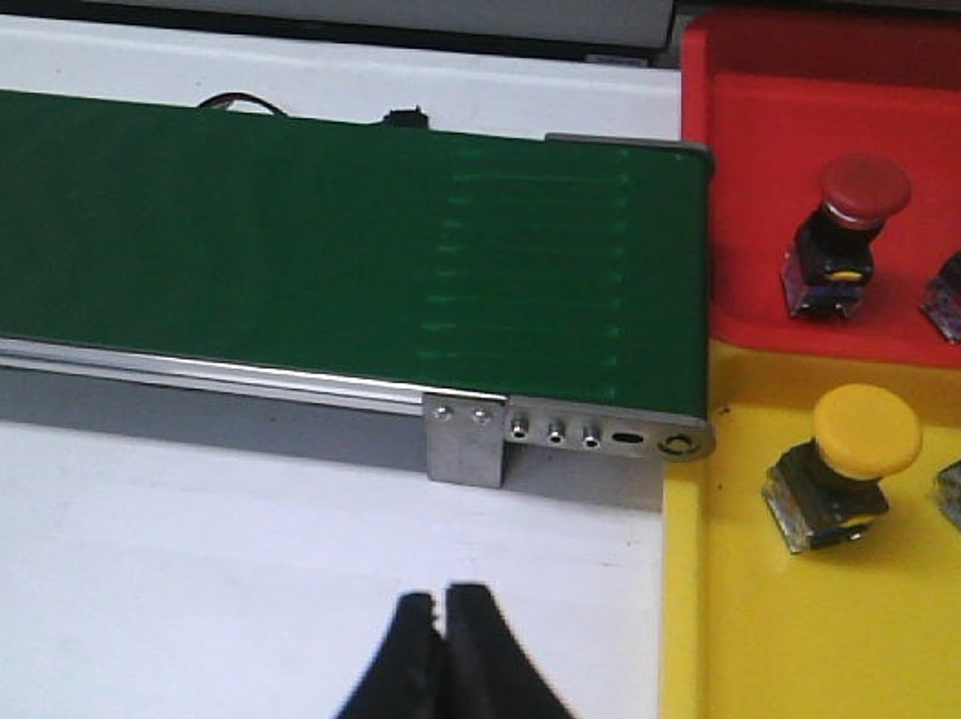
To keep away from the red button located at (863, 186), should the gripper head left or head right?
Left
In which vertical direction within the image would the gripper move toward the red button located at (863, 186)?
Up
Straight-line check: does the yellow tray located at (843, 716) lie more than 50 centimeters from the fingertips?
No
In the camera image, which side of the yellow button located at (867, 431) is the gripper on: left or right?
Left
